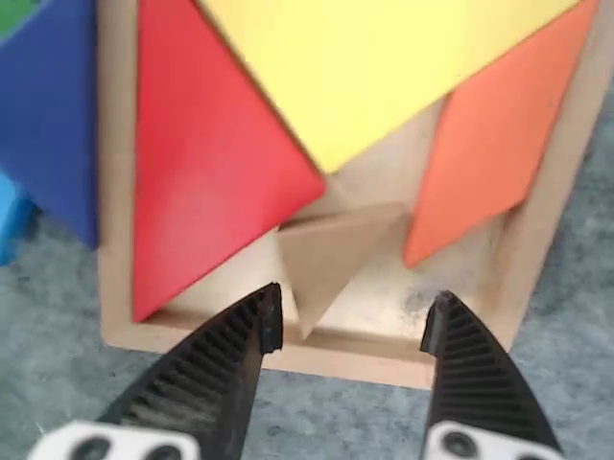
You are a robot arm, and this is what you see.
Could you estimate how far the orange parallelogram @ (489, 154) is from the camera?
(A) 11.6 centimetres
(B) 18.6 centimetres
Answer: (A) 11.6 centimetres
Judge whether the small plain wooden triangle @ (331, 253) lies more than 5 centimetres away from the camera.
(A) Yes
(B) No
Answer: (A) Yes
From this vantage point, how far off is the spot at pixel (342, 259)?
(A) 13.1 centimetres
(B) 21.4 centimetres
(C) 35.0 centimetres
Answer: (A) 13.1 centimetres
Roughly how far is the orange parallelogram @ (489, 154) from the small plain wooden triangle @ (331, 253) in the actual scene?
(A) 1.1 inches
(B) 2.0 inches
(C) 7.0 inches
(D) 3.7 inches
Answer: (B) 2.0 inches
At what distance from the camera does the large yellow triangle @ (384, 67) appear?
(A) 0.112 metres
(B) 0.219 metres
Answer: (A) 0.112 metres
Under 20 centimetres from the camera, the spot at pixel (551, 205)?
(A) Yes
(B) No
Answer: (A) Yes
